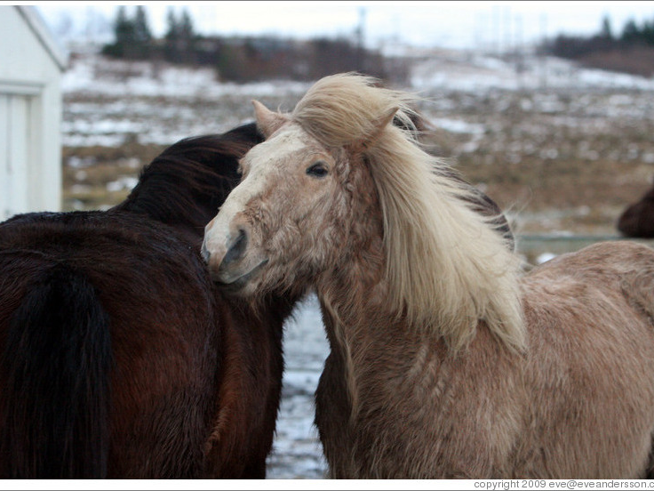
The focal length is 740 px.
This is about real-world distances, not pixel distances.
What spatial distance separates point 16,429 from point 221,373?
755 millimetres

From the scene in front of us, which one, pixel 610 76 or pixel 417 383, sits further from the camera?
pixel 610 76

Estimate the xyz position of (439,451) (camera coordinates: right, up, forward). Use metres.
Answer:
(0.40, -0.74, 2.67)

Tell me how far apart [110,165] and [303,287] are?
18.5 m

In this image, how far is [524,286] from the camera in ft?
10.7

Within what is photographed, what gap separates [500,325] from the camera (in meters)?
2.82

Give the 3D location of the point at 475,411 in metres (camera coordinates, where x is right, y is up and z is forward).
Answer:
(0.54, -0.60, 2.69)

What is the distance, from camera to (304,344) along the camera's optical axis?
7.47m

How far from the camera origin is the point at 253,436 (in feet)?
9.55

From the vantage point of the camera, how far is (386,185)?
271 centimetres

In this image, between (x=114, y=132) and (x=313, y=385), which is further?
(x=114, y=132)

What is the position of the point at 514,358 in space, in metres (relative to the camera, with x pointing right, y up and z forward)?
(0.71, -0.43, 2.81)

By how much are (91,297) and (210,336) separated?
0.48m

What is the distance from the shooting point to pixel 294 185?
100 inches

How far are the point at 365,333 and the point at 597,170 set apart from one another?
1990 centimetres

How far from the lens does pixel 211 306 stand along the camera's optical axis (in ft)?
8.87

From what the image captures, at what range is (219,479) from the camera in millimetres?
2656

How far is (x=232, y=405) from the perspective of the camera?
2.72 meters

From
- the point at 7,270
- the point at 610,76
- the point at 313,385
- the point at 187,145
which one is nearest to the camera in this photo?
the point at 7,270

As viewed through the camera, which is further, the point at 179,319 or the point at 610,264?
the point at 610,264

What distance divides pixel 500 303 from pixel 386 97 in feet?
2.93

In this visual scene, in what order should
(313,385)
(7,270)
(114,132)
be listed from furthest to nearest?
(114,132) → (313,385) → (7,270)

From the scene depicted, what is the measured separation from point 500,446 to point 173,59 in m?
27.2
